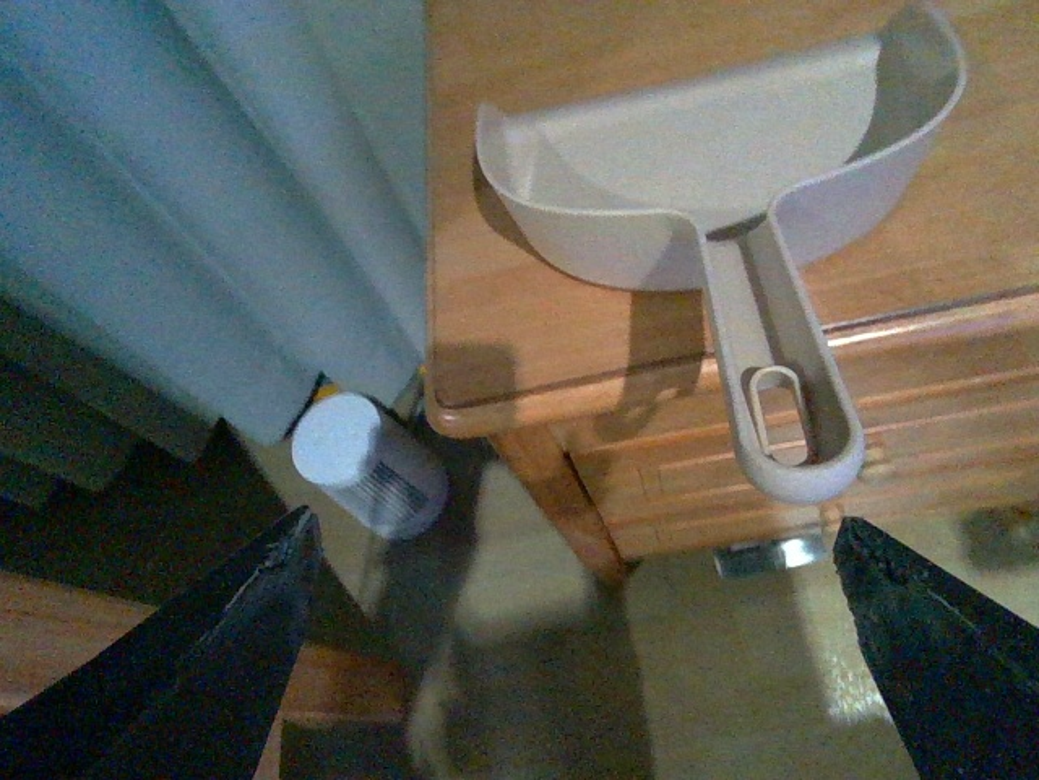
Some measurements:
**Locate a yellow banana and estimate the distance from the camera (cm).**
This image doesn't seem to have a yellow banana in it.

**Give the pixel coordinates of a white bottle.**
(x=366, y=465)

